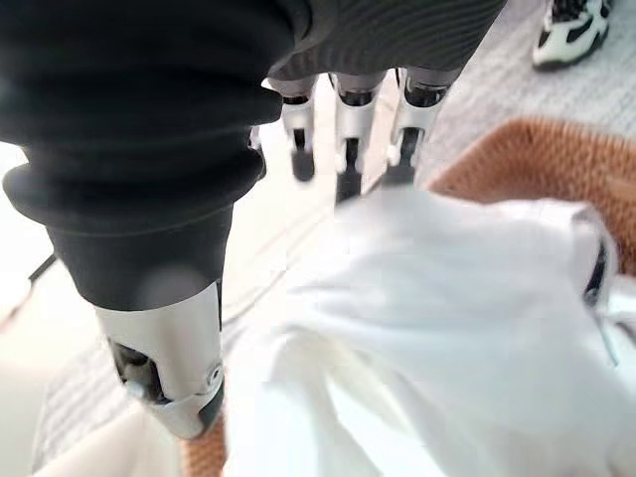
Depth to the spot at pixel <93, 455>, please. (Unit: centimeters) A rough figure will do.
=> The camera is 24 cm from the spot at pixel <93, 455>.
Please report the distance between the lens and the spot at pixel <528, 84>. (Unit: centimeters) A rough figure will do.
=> About 54 cm from the camera.
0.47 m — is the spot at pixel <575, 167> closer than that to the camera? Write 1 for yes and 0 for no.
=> 1
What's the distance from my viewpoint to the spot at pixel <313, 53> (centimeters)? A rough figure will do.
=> That's 9 cm.
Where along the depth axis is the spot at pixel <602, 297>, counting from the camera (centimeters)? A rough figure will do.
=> Close to 19 cm.
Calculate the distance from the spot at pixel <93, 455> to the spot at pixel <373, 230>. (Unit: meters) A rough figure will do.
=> approx 0.28 m
